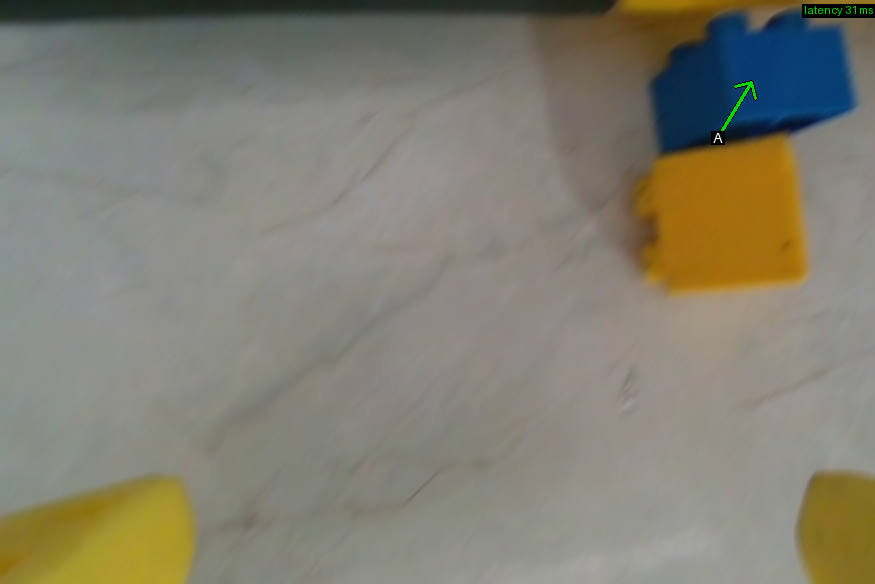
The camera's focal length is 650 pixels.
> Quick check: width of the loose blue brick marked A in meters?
0.026
